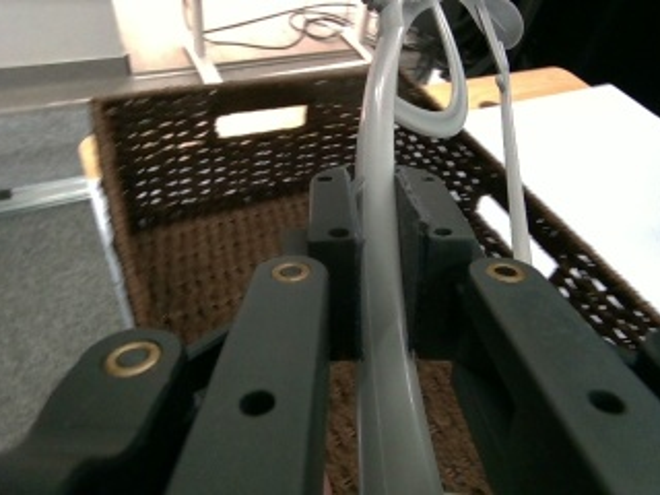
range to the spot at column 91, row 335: 1010 millimetres
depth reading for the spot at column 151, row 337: 67 millimetres
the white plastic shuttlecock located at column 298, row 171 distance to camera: white plastic shuttlecock not visible
